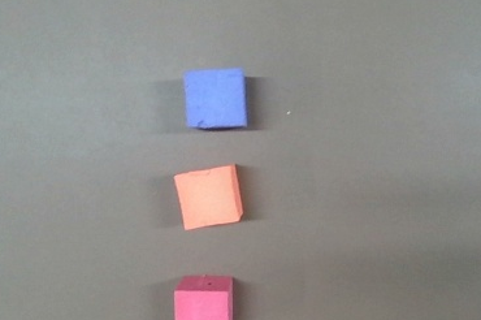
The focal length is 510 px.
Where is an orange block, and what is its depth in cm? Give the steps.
Position in the image: (207, 194)
Edge pixels: (179, 202), (238, 192)
Span in pixels = sqrt((238 - 179)**2 + (202 - 192)**2) = 60 px
Real span ~ 6.4 cm
Distance = focal length * real span / span in pixels = 510 * 6.4 / 60 = 54.4 cm
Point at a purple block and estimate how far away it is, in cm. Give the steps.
Position in the image: (216, 96)
Edge pixels: (186, 100), (245, 97)
Span in pixels = sqrt((245 - 186)**2 + (100 - 97)**2) = 59 px
Real span ~ 6.1 cm
Distance = focal length * real span / span in pixels = 510 * 6.1 / 59 = 52.7 cm
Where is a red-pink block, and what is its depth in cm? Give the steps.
Position in the image: (202, 295)
Edge pixels: (174, 308), (232, 308)
Span in pixels = 232 - 174 = 58 px
Real span ~ 6.3 cm
Distance = focal length * real span / span in pixels = 510 * 6.3 / 58 = 55.4 cm
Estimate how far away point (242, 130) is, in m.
0.589
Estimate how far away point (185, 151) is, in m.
0.593
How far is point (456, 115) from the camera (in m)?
0.584
